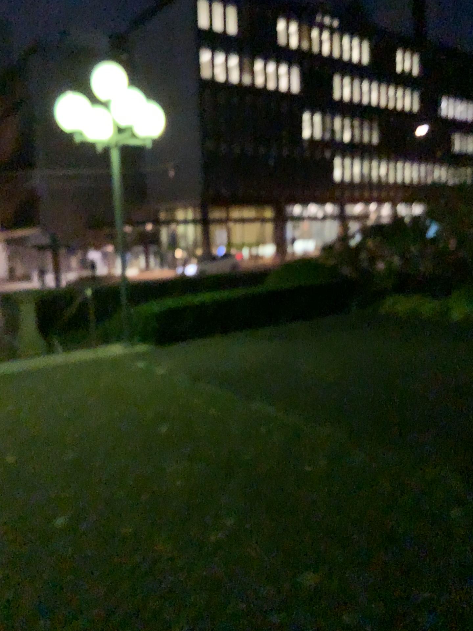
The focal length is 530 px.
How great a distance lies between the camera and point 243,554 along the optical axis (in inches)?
105

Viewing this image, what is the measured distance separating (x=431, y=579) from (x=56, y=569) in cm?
178

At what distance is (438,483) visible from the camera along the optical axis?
325 centimetres

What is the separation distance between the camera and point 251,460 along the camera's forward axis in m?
3.80

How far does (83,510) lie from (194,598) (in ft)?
3.65

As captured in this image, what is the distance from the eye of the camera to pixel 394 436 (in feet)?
13.6

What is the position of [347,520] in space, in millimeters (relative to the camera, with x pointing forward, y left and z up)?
(2936, -614, -1160)

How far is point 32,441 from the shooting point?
4.39 meters

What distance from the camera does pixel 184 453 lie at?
157 inches

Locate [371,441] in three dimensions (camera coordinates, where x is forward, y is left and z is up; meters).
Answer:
(4.07, -1.04, -1.01)

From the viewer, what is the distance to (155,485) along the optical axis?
11.4 ft

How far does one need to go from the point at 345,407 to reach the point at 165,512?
2301 millimetres

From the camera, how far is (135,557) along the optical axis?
269cm

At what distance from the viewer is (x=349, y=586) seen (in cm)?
238

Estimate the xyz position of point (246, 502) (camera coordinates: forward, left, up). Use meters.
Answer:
(3.18, -0.06, -1.15)
